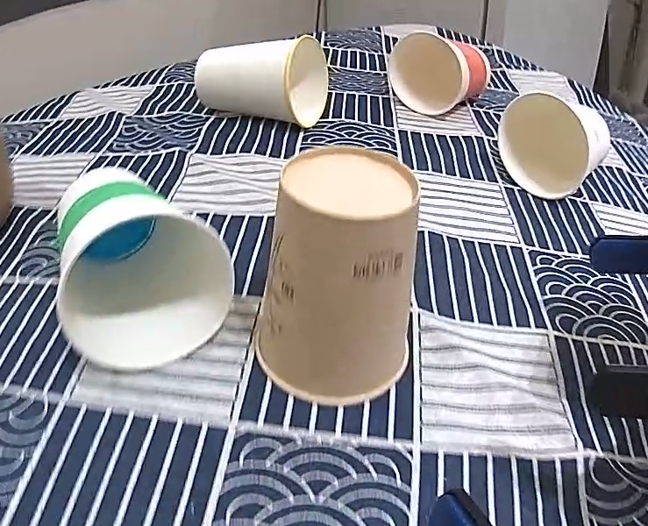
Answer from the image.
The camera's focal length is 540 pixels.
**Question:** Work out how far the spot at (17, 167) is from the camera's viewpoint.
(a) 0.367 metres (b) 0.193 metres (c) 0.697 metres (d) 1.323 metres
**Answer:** (a)

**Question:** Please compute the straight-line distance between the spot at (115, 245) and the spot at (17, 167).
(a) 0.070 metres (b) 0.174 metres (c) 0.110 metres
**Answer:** (b)

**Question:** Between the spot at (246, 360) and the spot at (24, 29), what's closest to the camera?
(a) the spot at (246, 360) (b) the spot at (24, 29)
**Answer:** (a)

